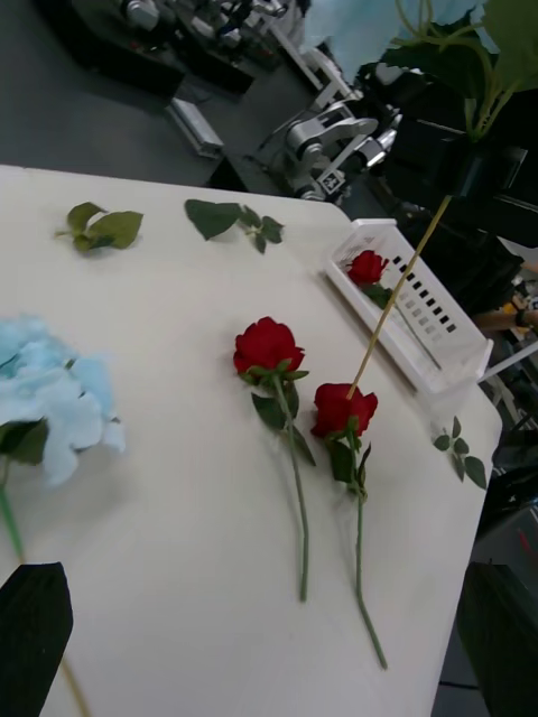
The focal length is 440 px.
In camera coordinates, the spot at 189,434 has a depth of 44 centimeters.
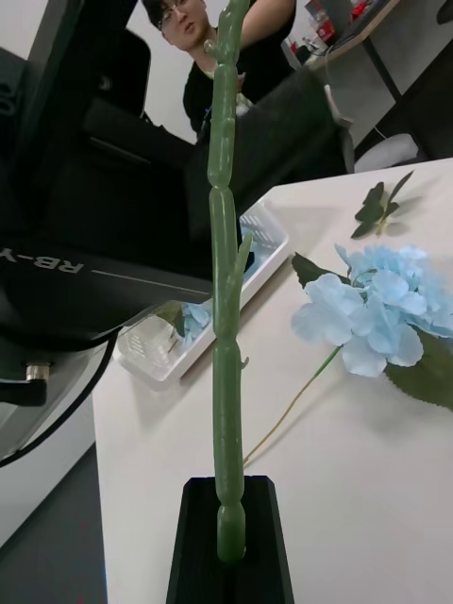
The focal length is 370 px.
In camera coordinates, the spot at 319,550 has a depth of 30 centimeters.
